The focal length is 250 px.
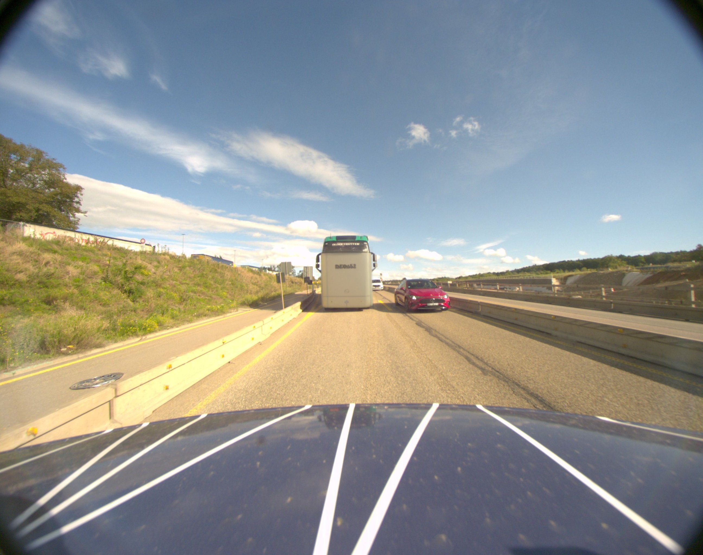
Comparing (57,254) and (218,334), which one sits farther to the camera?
(57,254)

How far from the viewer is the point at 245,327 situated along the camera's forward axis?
9.12 metres

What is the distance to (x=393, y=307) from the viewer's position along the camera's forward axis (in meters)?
13.9

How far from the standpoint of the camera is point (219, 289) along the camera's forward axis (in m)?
19.6

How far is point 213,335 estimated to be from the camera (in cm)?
800

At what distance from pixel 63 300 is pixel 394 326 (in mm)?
11449

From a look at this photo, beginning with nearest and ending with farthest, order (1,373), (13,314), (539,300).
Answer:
(1,373) → (13,314) → (539,300)

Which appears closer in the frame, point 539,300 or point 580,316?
point 580,316

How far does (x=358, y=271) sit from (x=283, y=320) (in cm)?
470

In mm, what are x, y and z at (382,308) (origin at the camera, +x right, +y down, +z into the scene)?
(1583, 1539, 13281)

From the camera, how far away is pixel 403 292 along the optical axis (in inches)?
479

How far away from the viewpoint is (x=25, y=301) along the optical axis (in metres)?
7.97

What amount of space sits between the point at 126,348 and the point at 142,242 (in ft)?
103

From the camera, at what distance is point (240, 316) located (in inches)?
473

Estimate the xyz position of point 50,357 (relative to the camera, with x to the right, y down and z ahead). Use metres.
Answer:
(-6.50, 1.66, 5.31)

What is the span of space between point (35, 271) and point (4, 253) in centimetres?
98

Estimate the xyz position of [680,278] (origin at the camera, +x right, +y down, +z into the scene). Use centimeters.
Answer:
(6273, -36, 4729)

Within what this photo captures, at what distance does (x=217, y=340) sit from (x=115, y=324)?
2.94 m

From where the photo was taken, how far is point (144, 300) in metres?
12.2

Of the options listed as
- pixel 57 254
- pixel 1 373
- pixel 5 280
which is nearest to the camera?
pixel 1 373

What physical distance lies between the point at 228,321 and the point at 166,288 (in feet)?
23.8

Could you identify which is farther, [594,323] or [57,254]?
[57,254]

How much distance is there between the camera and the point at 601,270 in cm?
7287
